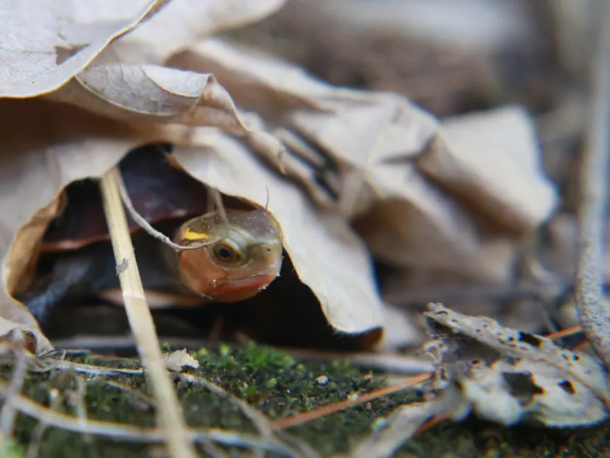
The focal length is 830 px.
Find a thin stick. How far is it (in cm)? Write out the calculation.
Position in the image: (347, 402)
Edges: (270, 426), (431, 375)
Size in the image = sqrt((431 - 270)^2 + (426 - 375)^2) = 169 px
Actual size: about 3.5 cm
Depth = focal length * actual size / size in the image = 830 * 3.5 / 169 = 17.2 cm
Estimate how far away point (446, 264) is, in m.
0.26
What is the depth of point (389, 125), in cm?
24.1
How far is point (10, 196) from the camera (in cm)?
21.0
